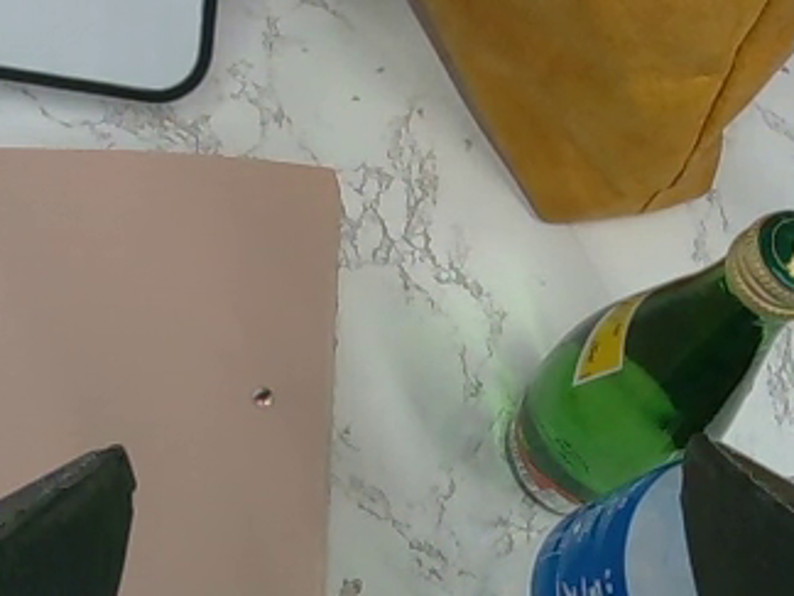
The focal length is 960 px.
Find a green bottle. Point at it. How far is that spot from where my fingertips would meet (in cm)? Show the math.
Where the fingertips would meet: at (402, 470), depth ≈ 14.9 cm
Green bottle: at (648, 376), depth ≈ 30.3 cm
Forward = object depth − fingertip depth = 30.3 − 14.9 = 15.4 cm
Right of the fingertips ≈ 7.6 cm
Down from the fingertips ≈ -1.0 cm
Total distance = √(forward² + right² + down²) = √(15.4² + 7.6² + (-1.0)²) = 17.2 cm
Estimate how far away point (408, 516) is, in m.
0.397
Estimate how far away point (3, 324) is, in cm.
37.9
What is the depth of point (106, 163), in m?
0.409
